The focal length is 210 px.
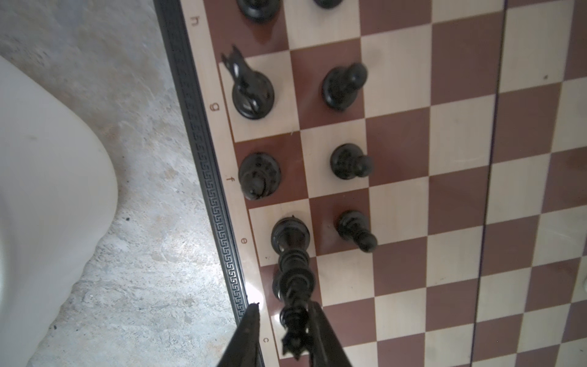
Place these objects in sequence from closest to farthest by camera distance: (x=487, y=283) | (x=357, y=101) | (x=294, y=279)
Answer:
1. (x=294, y=279)
2. (x=357, y=101)
3. (x=487, y=283)

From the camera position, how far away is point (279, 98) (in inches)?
3.67

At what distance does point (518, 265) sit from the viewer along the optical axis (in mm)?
122

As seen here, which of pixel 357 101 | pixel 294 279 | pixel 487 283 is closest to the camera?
pixel 294 279

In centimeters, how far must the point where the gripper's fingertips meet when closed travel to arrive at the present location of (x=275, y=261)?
2.6

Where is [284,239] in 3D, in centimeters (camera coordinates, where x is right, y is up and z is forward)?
(0.1, -1.8, 9.7)

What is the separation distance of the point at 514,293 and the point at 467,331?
0.117 feet

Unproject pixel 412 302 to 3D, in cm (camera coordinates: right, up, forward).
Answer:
(7.9, -5.9, 12.4)

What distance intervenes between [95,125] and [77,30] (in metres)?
0.040

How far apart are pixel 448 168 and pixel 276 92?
0.307 feet

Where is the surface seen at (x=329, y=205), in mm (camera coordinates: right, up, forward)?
(24, -4, 107)

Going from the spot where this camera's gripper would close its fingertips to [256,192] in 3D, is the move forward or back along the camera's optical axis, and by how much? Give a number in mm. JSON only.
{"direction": "back", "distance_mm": 24}

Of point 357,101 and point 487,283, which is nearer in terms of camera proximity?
point 357,101

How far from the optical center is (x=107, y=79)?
10.3cm

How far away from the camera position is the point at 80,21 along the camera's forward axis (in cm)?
9.6

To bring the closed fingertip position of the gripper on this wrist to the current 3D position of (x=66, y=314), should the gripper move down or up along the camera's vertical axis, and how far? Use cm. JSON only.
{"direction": "down", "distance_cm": 2.0}

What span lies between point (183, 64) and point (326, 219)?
94mm

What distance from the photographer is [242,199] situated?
0.104 meters

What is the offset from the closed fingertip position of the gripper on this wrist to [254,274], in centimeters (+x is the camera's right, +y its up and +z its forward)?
(-1.4, 1.1, 2.0)

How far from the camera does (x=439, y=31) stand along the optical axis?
9.0cm

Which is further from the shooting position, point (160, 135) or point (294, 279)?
point (160, 135)

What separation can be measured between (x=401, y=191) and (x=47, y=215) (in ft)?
0.484

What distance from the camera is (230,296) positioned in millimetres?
119

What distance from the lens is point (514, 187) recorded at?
0.358 ft

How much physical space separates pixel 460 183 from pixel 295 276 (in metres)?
0.101

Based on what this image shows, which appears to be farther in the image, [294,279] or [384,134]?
[384,134]

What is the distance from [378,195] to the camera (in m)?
0.107
